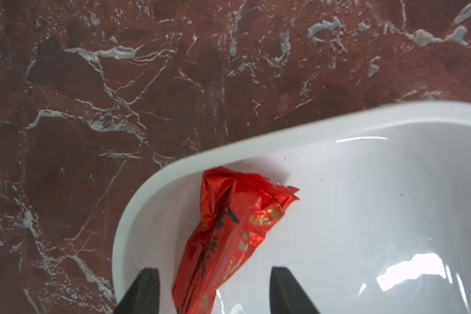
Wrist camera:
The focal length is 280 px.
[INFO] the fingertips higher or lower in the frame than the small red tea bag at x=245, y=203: Lower.
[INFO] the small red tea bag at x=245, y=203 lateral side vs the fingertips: Right.
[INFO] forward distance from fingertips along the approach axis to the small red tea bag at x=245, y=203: 3.8cm.
